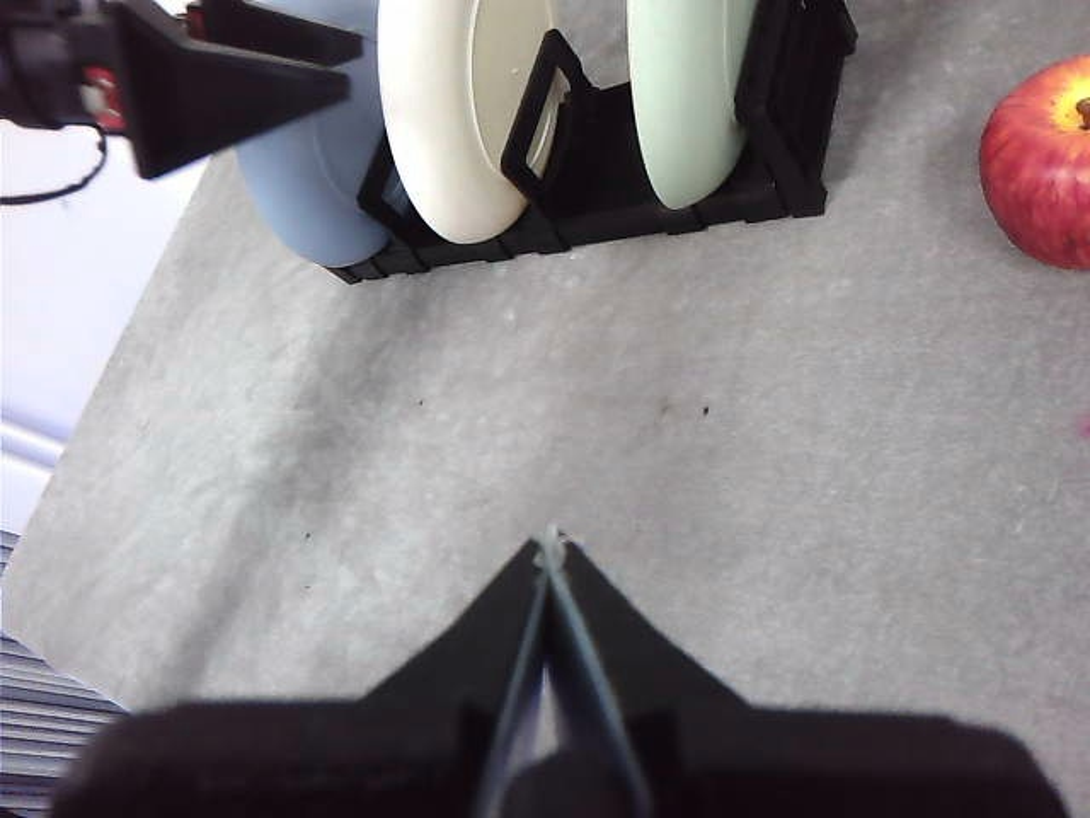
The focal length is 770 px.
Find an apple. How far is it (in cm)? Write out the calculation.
Location: (1034, 144)
Edges: (1034, 75), (1034, 256)
Size in pixels = 256 − 75 = 181 px
True size ≈ 6.7 cm
Distance from the camera = focal length × true size ÷ size in pixels = 770 × 6.7 ÷ 181 = 28.5 cm
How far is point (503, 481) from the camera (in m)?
0.45
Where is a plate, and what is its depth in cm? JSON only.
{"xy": [687, 46], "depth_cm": 29.7}
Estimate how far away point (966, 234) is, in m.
0.35
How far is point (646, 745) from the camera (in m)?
0.07
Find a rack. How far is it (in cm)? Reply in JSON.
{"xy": [591, 196], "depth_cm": 49.4}
